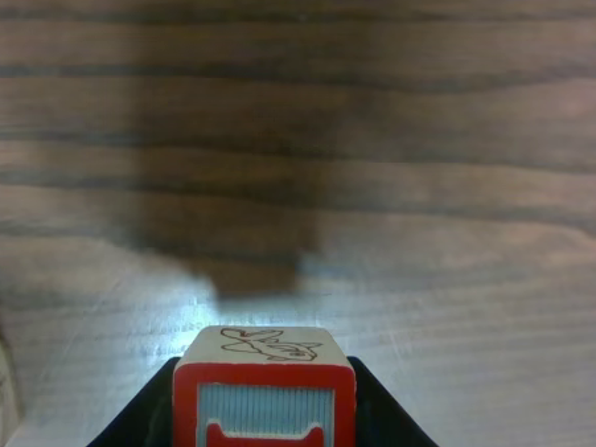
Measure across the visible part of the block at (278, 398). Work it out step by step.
True size ≈ 3.1 cm
Endpoints: (173, 398), (354, 398)
Size in the image = 354 - 173 = 181 px
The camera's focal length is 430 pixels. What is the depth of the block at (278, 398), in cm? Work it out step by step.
Distance from the camera = focal length × true size / size in the image = 430 × 3.1 / 181 = 7.4 cm
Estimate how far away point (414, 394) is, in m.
0.135
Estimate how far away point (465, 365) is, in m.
0.133
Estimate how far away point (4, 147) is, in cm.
10.8
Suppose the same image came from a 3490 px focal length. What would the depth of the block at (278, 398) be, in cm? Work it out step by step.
Distance from the camera = focal length × true size / size in the image = 3490 × 3.1 / 181 = 59.8 cm
